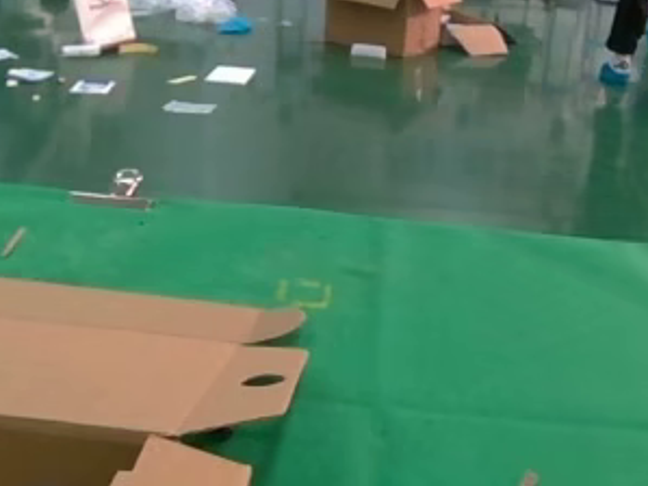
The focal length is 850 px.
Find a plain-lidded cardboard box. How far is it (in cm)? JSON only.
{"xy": [393, 11], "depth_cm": 414.1}
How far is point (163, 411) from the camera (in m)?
0.422
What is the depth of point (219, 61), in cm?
394.4
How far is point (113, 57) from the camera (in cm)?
390.3
